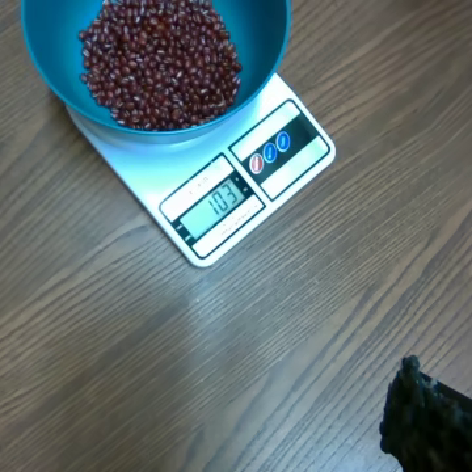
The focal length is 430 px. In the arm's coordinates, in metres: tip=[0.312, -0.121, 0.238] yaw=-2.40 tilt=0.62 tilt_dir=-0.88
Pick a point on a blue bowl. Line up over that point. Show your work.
Blue bowl: at (257, 19)
Going straight down, the gripper lands at: (177, 329)
Error right in the picture ≈ 0.054 m
Error up in the picture ≈ 0.223 m
Picture right, in the arm's axes = (cos(yaw), sin(yaw)) = (cos(-2.40), sin(-2.40)) = (-0.737, -0.675)
Picture up, in the arm's axes = (-sin(yaw), cos(yaw)) = (0.675, -0.737)
Move = error right * picture right + error up * picture up = 0.054 * (-0.737, -0.675) + 0.223 * (0.675, -0.737) = (0.111, -0.201) m
New position = tip + move = (0.312, -0.121) + (0.111, -0.201) = (0.423, -0.322) m
Distance to move = sqrt(0.111^2 + (-0.201)^2) = 0.230 m
Lined up before moving (within 0.02 m)? 0.230 >= 0.02, so no
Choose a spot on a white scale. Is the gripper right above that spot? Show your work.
White scale: at (213, 181)
Going straight down, the gripper lands at: (177, 329)
Error right in the picture ≈ 0.026 m
Error up in the picture ≈ 0.114 m
Picture right, in the arm's axes = (cos(yaw), sin(yaw)) = (cos(-2.40), sin(-2.40)) = (-0.737, -0.675)
Picture up, in the arm's axes = (-sin(yaw), cos(yaw)) = (0.675, -0.737)
Move = error right * picture right + error up * picture up = 0.026 * (-0.737, -0.675) + 0.114 * (0.675, -0.737) = (0.058, -0.102) m
New position = tip + move = (0.312, -0.121) + (0.058, -0.102) = (0.370, -0.223) m
Distance to move = sqrt(0.058^2 + (-0.102)^2) = 0.117 m
Lined up (within 0.02 m)? 0.117 >= 0.02, so no
